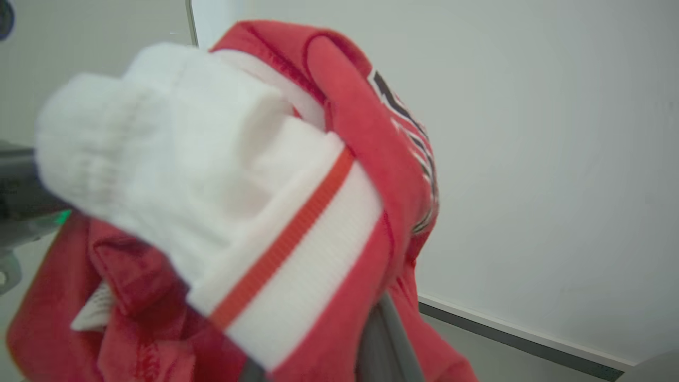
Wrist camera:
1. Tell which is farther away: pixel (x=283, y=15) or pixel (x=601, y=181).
Pixel (x=283, y=15).
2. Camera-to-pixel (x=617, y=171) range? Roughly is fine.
43 centimetres.
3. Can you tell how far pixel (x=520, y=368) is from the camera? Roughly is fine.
58 centimetres.
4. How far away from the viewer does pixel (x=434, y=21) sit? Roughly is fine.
50 centimetres.
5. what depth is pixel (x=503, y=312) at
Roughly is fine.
65 centimetres.
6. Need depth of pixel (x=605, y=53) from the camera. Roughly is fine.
38 centimetres.
